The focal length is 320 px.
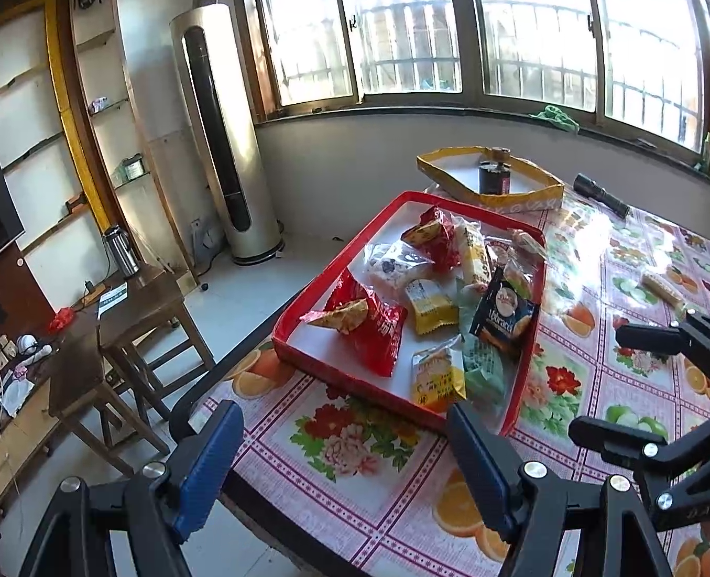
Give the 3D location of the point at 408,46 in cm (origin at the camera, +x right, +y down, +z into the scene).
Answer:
(29.8, -132.5, 138.4)

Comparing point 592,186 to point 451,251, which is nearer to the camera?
point 451,251

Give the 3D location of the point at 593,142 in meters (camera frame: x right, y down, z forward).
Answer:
(1.005, -0.644, 0.984)

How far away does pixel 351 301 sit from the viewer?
0.270 m

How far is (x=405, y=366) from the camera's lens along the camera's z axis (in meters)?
0.261

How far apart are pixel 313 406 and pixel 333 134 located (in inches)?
68.18

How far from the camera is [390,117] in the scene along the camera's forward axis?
1.459 meters

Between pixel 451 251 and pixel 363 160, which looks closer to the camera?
pixel 451 251

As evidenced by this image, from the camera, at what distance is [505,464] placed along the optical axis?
7.1 centimetres

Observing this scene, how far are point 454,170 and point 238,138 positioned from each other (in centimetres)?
144.9

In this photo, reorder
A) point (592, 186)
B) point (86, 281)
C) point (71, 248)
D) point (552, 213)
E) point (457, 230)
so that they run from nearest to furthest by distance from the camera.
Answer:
point (457, 230) < point (552, 213) < point (592, 186) < point (71, 248) < point (86, 281)

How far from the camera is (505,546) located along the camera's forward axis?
150 millimetres

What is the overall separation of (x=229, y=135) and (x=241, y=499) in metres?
1.833

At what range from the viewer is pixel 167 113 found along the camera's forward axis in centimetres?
156.5

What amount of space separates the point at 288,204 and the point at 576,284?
2.029m

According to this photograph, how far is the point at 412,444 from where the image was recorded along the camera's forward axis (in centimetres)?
22.3

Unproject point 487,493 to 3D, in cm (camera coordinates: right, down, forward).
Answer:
(3.6, 5.4, 6.8)

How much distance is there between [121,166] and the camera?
4.563 ft

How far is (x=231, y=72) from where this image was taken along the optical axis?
1443 millimetres

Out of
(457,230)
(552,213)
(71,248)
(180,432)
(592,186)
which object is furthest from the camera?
(71,248)

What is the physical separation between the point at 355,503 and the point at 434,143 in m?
1.548

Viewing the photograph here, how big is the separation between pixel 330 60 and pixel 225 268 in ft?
5.043

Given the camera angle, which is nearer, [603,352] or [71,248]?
[603,352]
